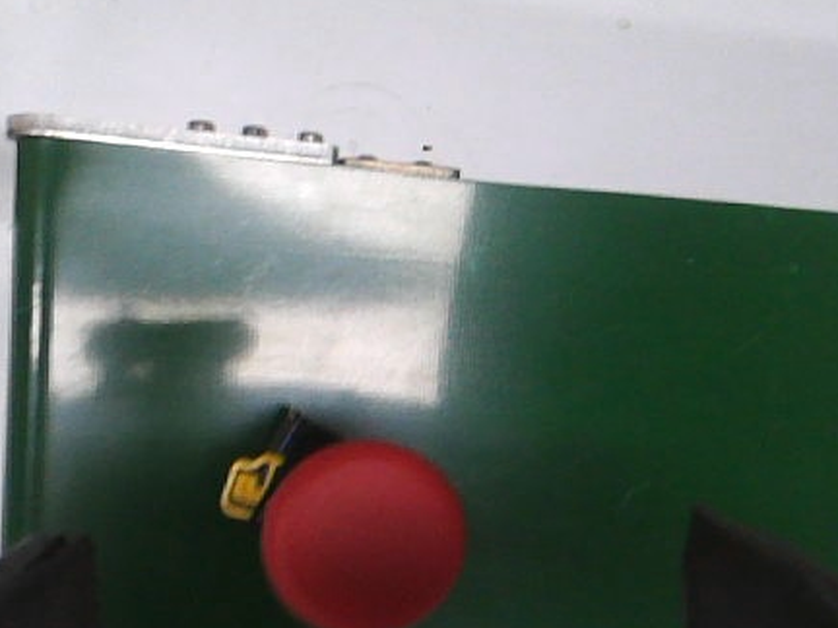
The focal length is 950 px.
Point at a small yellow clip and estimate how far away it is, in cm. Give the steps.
Location: (251, 475)
Opposite edges: (228, 517), (264, 452)
Apparent size = sqrt((264 - 228)^2 + (517 - 452)^2) = 74 px
Real size: about 1.9 cm
Distance = focal length * real size / apparent size = 950 * 1.9 / 74 = 24.4 cm
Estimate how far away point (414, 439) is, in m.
0.26
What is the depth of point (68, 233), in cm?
23.6
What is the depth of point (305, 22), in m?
0.31
